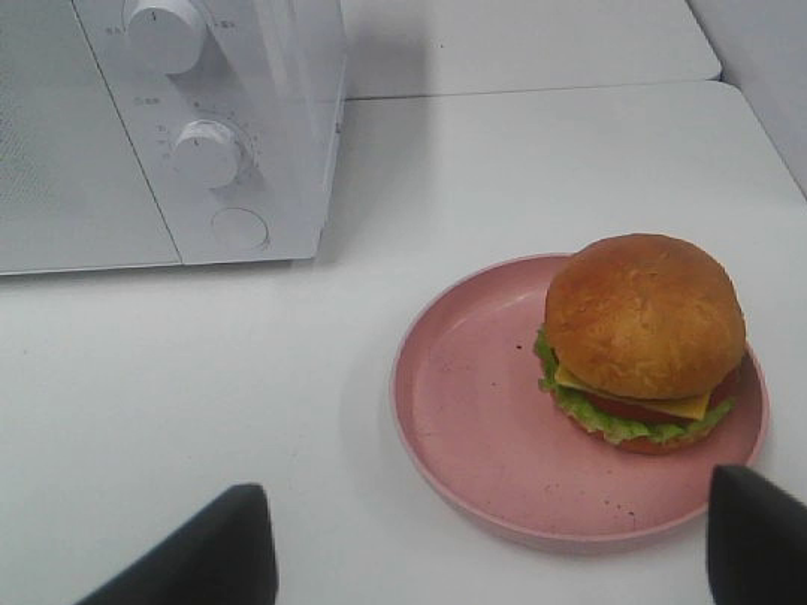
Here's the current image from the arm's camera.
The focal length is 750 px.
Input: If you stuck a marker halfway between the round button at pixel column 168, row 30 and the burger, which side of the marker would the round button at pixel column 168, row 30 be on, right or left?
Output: left
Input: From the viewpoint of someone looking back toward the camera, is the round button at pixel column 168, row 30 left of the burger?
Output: no
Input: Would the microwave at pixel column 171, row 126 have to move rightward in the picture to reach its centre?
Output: yes
